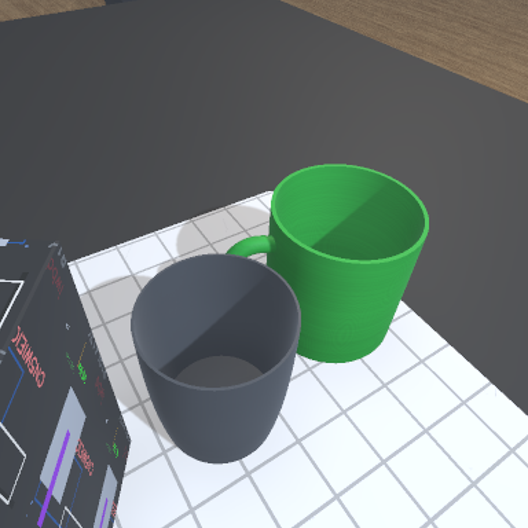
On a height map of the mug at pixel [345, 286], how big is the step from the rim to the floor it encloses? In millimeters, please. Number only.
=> 88
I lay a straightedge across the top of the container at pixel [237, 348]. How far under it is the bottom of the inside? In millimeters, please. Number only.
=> 83
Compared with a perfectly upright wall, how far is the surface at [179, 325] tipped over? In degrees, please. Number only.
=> 3
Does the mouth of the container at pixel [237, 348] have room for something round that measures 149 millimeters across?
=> no
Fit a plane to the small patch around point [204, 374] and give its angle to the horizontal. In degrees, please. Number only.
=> 0
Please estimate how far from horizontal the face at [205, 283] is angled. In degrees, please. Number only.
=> 89
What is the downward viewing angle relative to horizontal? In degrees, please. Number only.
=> 46
